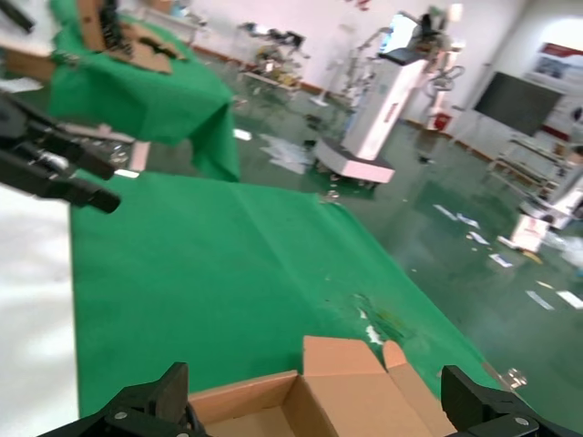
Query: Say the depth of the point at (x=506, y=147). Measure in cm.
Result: 546.1 centimetres.
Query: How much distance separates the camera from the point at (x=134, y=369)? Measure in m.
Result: 0.351 metres.
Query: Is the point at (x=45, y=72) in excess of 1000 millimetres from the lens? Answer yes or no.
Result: Yes.
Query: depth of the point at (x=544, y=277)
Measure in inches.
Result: 120.7 inches.
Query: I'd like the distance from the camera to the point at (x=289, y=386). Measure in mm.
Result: 368 millimetres.
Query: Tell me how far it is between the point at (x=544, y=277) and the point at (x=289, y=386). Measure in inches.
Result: 137.3 inches.
